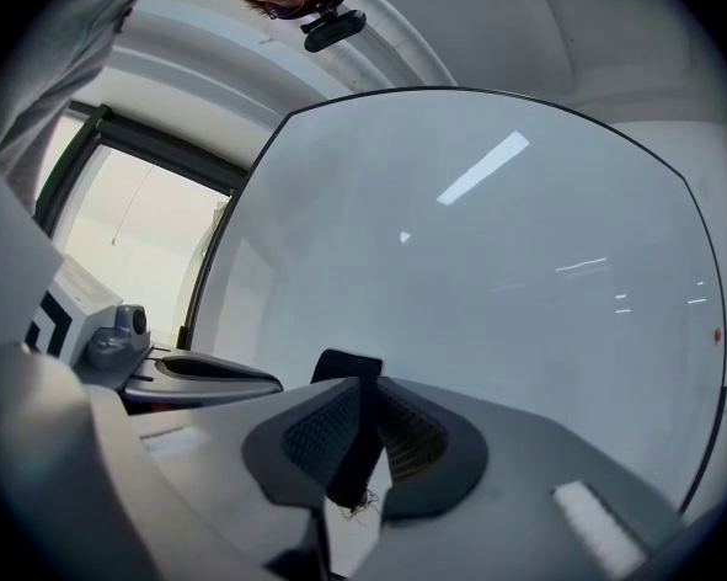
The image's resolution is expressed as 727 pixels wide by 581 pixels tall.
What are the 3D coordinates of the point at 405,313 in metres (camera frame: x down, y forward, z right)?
(0.022, 0.174, 0.040)

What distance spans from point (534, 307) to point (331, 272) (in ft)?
0.701

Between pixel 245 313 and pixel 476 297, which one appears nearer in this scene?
pixel 476 297

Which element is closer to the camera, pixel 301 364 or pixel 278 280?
pixel 301 364

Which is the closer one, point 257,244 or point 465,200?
point 465,200

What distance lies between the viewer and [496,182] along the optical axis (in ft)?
0.560

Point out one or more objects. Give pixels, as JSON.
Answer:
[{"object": "eraser", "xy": [346, 369]}]

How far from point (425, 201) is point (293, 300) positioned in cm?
19.3

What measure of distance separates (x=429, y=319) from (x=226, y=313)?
0.279 meters

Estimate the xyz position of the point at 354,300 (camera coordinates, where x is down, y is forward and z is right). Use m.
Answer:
(0.011, 0.192, -0.009)

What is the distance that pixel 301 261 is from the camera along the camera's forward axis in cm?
22.5

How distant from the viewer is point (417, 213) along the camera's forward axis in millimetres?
193

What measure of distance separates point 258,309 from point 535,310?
31.4cm

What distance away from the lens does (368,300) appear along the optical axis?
18.8 cm

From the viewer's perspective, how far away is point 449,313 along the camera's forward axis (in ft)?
0.528

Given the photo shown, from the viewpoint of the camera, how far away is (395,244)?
19.2 cm

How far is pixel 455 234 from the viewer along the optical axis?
0.174 m

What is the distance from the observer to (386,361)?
0.167 meters
